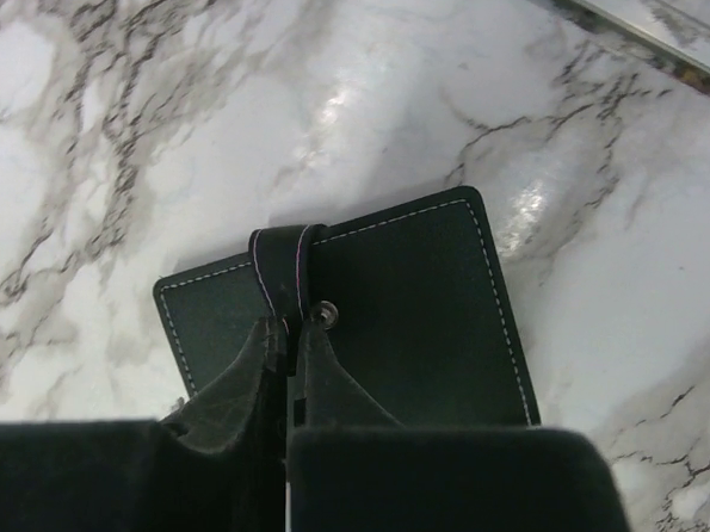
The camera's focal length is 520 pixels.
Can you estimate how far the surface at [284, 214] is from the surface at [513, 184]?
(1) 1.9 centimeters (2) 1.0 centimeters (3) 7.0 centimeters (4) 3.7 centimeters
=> (3) 7.0 centimeters
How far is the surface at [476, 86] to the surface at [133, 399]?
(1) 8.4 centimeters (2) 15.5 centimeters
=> (2) 15.5 centimeters
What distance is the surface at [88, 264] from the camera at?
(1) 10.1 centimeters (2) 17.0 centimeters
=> (2) 17.0 centimeters
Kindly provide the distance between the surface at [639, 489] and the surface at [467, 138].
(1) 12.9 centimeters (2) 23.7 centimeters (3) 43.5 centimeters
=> (1) 12.9 centimeters
